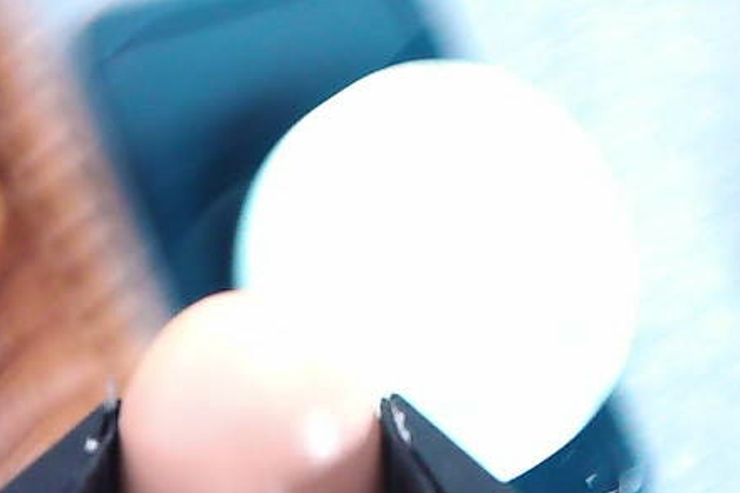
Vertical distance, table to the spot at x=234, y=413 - 7 inches
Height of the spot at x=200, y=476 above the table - 7 inches
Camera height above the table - 11 inches
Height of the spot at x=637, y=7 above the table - 0 inches
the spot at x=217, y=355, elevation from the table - 7 inches
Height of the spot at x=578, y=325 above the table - 2 inches
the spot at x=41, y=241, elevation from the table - 2 inches
